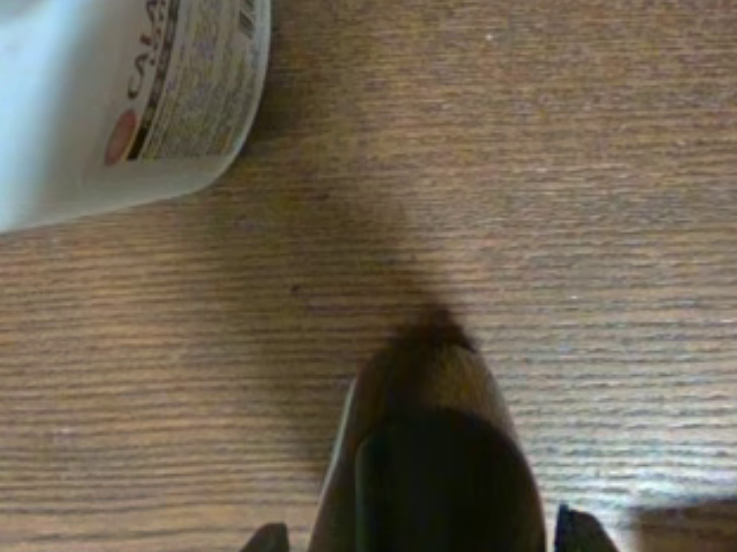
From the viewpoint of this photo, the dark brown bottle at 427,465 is 3.9 inches away.
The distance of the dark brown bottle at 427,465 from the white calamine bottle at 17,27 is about 2.7 inches.
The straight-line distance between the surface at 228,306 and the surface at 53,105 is 4.0 inches.
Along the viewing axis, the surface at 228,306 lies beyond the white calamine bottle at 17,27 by 4.1 inches.
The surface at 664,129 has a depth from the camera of 6.2 inches.
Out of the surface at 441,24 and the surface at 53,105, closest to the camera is the surface at 53,105.
